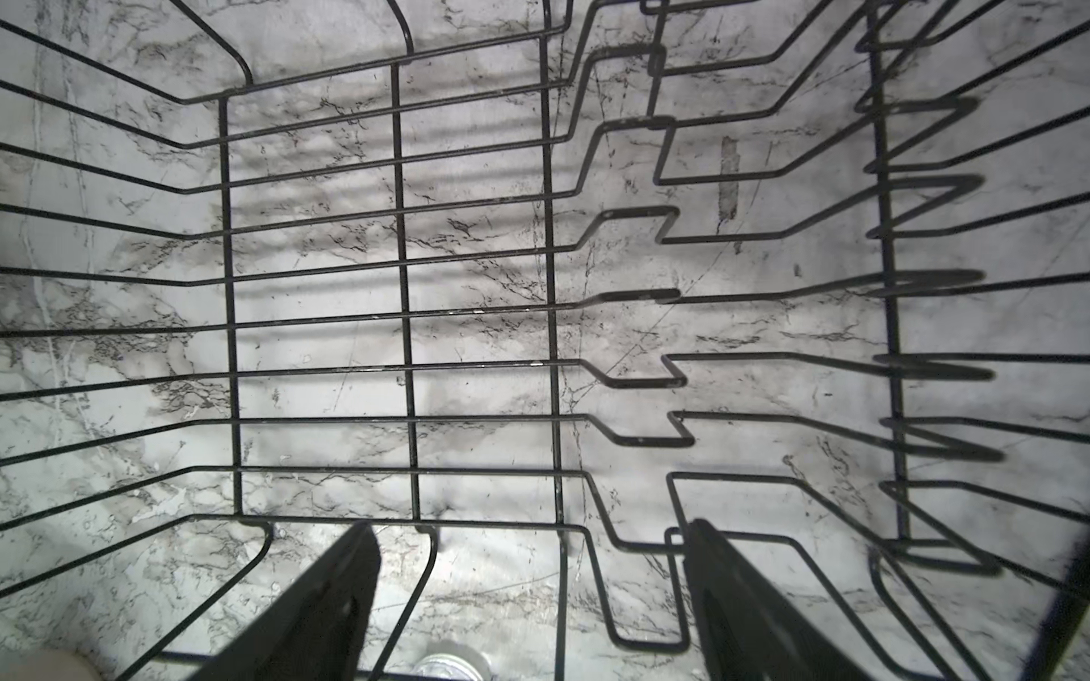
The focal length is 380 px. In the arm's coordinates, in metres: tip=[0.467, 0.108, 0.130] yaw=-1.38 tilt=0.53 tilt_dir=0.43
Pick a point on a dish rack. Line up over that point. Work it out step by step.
Dish rack: at (887, 32)
Where the gripper would land: (562, 441)
Gap right in the picture ≈ 0.157 m
Gap up in the picture ≈ 0.191 m
Picture right, in the arm's axes = (cos(yaw), sin(yaw)) = (cos(-1.38), sin(-1.38)) = (0.190, -0.982)
Picture up, in the arm's axes = (-sin(yaw), cos(yaw)) = (0.982, 0.190)
Move = gap right × picture right + gap up × picture up = 0.157 × (0.190, -0.982) + 0.191 × (0.982, 0.190) = (0.217, -0.118) m
New position = tip + move = (0.467, 0.108) + (0.217, -0.118) = (0.684, -0.010) m
Distance to move = √(0.217² + (-0.118)²) = 0.247 m
Lined up before moving (within 0.02 m)? 0.247 ≥ 0.02, so no
